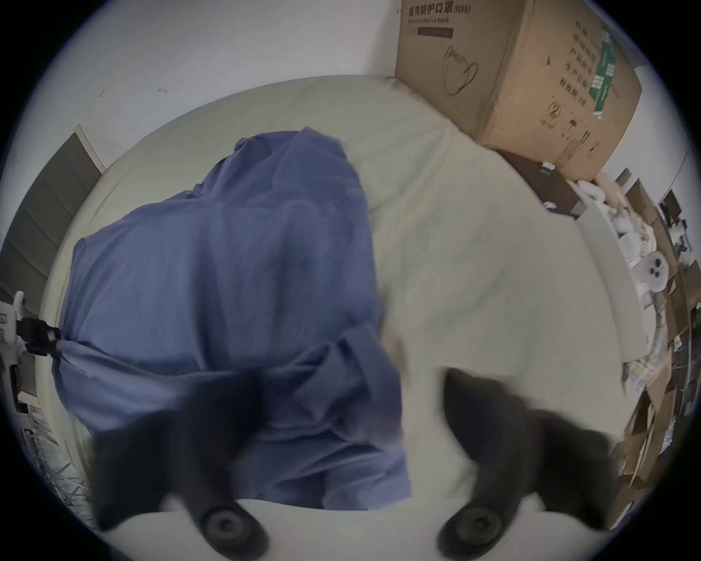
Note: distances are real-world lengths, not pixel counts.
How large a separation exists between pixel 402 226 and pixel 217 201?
24.2 centimetres

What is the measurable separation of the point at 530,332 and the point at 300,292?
0.725ft

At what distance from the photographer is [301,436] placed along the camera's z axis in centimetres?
13.0

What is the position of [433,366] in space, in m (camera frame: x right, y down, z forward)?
(0.058, 0.061, 0.131)

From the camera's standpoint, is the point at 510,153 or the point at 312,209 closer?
the point at 312,209

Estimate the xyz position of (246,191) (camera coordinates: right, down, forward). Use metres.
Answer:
(-0.137, -0.118, 0.238)

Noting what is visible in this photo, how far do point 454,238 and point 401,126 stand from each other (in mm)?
236

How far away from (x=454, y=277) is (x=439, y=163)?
0.557 ft

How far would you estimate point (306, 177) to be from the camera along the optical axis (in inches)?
8.52

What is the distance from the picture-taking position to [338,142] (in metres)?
0.233

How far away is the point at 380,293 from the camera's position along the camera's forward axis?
0.501 feet

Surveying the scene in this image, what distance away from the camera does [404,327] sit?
0.142 m

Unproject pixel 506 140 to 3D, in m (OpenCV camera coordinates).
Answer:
(0.299, -0.268, 0.260)

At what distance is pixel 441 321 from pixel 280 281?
147 millimetres

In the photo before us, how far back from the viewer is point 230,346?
6.65 inches

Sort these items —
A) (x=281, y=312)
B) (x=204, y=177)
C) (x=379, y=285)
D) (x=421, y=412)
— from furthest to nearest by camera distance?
(x=204, y=177), (x=281, y=312), (x=379, y=285), (x=421, y=412)

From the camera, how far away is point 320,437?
13.2 cm

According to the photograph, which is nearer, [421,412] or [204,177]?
[421,412]

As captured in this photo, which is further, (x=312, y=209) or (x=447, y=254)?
(x=312, y=209)

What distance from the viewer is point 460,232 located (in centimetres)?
18.0

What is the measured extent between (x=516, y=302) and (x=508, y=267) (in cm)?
3.7

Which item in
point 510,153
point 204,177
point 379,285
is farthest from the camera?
point 510,153

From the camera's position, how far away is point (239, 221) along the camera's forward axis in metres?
0.220
